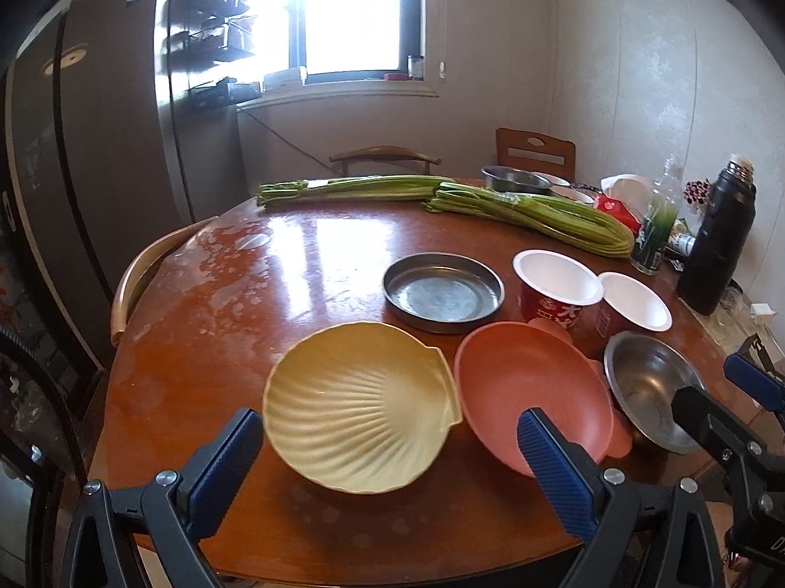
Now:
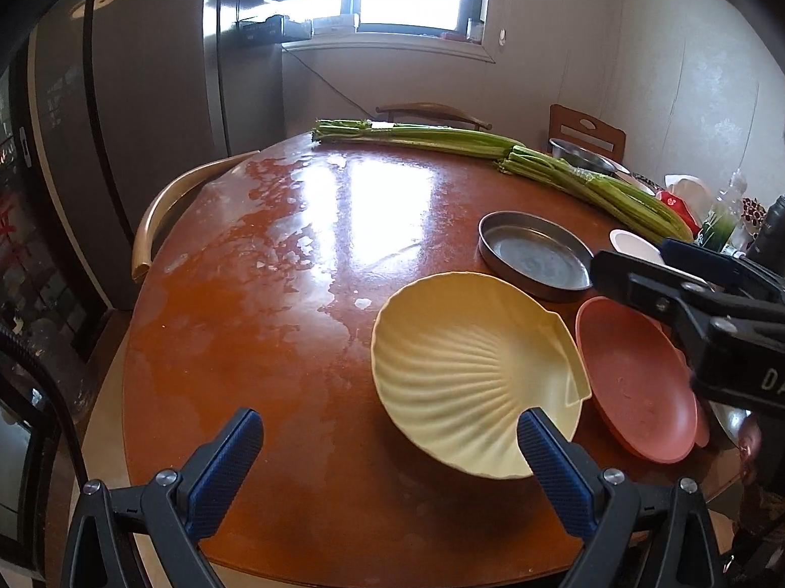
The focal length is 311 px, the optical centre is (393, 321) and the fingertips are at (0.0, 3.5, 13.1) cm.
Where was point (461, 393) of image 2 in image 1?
[345, 425]
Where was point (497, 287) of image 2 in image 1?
[383, 332]
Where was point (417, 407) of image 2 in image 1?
[303, 440]
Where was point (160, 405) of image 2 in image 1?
[131, 447]
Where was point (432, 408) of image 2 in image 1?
[317, 440]
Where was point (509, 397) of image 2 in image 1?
[389, 425]
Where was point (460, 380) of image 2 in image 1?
[345, 415]
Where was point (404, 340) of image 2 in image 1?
[296, 385]
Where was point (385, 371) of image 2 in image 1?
[276, 412]
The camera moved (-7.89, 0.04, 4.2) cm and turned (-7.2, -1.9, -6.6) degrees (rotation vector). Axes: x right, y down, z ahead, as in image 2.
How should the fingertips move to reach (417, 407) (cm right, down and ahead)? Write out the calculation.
Same point in image 1: (303, 440)
Lens distortion: too large to triangulate
Estimated depth ~ 17.4 cm
Right of the camera ~ 1.4 cm
Down from the camera ~ 5.0 cm
Offset = (right, down, depth) - fingertips = (1.4, 5.0, 17.4) - (0.0, 3.5, 13.1) = (1.4, 1.5, 4.3) cm
Is that point where the fingertips would close? no
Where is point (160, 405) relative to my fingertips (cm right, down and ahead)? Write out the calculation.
Same point in image 1: (131, 447)
Lens distortion: too large to triangulate
Estimated depth ~ 16.2 cm
Right of the camera ~ -15.9 cm
Down from the camera ~ 5.8 cm
Offset = (right, down, depth) - fingertips = (-15.9, 5.8, 16.2) - (0.0, 3.5, 13.1) = (-15.9, 2.3, 3.1) cm
Is that point where the fingertips would close? no
